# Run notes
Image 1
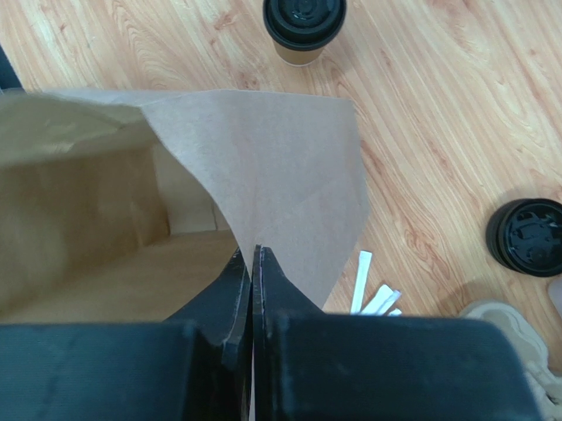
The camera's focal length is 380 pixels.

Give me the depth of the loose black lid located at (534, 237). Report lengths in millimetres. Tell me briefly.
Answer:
It's roughly 471mm from the lens.
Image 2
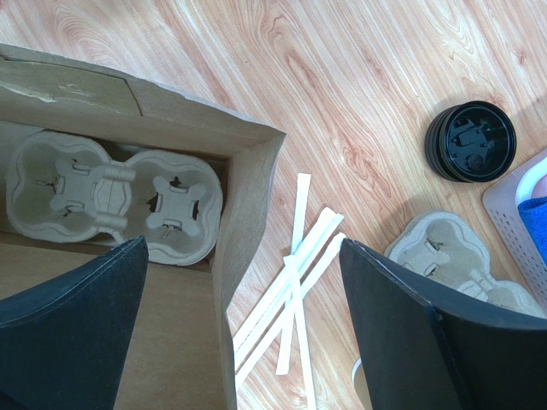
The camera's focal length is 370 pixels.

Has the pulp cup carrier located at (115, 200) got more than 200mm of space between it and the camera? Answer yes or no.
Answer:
Yes
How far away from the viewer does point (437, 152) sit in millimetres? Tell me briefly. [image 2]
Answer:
The camera is 426mm from point (437, 152).
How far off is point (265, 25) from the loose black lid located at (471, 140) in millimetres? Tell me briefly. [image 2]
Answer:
Around 271mm.
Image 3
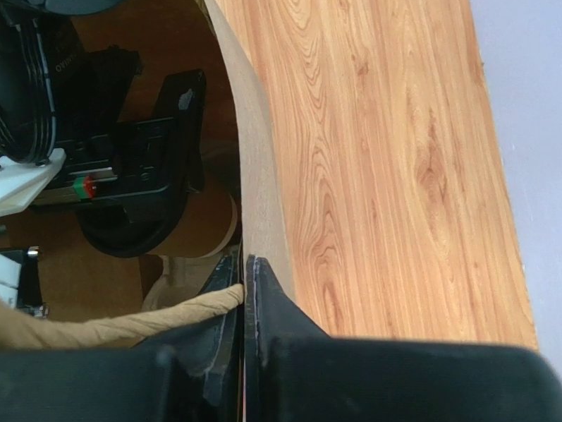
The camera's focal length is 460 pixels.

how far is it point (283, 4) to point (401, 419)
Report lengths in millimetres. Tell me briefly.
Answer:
Somewhere around 584mm.
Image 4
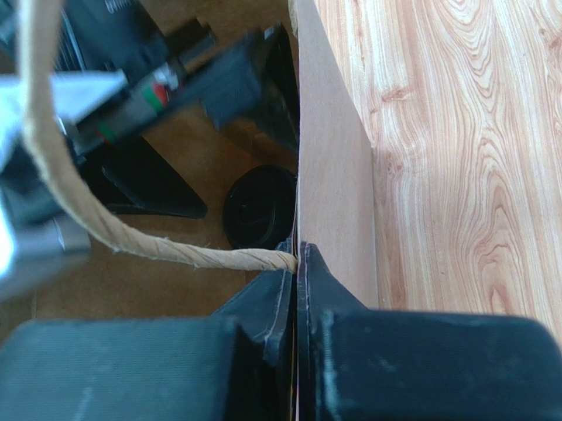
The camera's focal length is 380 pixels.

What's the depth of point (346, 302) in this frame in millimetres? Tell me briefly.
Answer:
I'd estimate 87mm.
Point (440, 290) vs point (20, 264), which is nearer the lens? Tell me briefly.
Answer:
Point (20, 264) is nearer the lens.
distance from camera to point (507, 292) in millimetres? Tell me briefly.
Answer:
Estimated at 355mm.
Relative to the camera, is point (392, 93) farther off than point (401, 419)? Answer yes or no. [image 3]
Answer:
Yes
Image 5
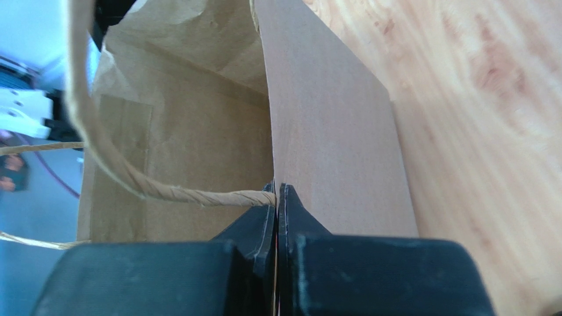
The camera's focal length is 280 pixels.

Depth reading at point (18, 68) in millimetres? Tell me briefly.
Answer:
Somewhere near 660mm.
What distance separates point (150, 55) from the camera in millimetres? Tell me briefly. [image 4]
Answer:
Maybe 131mm.
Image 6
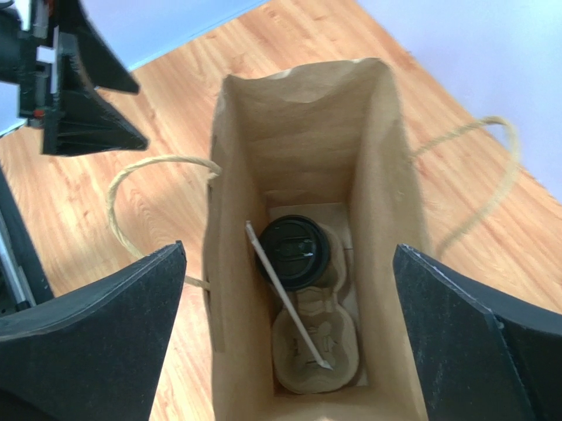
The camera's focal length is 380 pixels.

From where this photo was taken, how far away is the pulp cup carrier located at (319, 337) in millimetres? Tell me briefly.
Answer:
Around 469mm.
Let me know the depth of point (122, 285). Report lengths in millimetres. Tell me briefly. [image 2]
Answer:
Roughly 117mm.
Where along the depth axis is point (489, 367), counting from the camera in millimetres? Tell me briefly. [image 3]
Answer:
34mm from the camera.
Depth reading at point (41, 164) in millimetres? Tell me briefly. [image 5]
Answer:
It's about 661mm away.
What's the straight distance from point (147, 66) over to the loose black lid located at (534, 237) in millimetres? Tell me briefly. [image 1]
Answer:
Roughly 532mm in a straight line.
